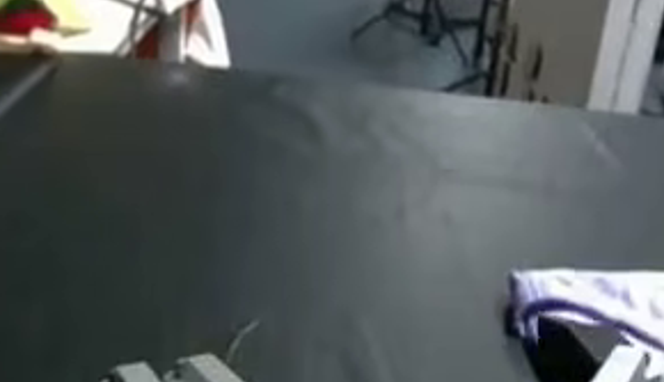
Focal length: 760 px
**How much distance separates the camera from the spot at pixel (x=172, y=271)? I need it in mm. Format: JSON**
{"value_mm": 465}

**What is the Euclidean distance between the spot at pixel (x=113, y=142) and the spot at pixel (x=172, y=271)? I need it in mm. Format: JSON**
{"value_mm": 181}

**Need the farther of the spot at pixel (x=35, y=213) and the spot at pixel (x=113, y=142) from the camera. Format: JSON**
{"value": "spot at pixel (x=113, y=142)"}

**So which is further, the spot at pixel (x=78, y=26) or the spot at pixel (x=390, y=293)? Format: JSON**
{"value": "spot at pixel (x=78, y=26)"}

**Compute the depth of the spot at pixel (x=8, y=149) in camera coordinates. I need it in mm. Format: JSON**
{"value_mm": 578}

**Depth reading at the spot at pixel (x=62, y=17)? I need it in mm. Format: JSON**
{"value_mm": 793}

